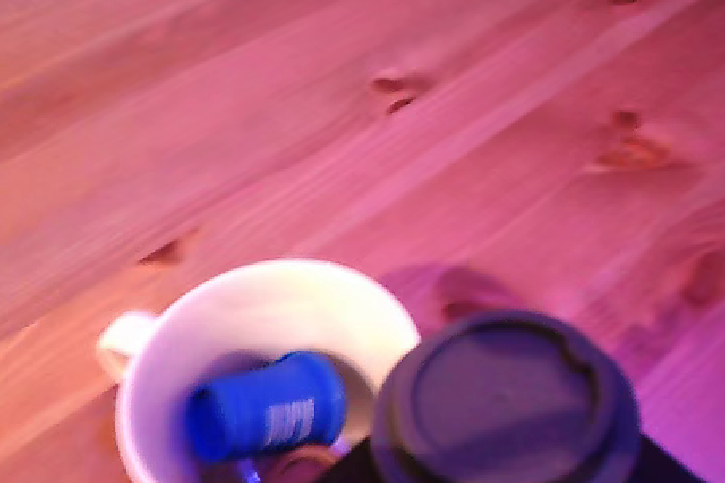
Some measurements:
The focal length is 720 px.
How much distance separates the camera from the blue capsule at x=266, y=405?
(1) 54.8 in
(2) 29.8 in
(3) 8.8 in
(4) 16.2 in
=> 3
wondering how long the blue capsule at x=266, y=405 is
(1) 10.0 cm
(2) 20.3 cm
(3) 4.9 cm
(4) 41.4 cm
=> 3
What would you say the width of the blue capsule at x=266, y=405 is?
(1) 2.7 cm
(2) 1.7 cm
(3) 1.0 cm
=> 1
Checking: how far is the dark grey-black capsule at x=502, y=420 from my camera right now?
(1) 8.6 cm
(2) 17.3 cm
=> 1
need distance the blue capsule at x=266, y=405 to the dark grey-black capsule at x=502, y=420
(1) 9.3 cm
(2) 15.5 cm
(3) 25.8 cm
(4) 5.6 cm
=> 2
